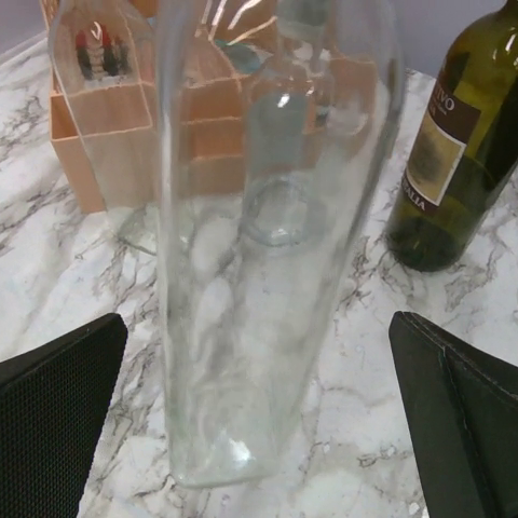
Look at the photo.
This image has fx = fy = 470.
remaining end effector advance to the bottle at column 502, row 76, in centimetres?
18.4
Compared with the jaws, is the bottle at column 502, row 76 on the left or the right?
right
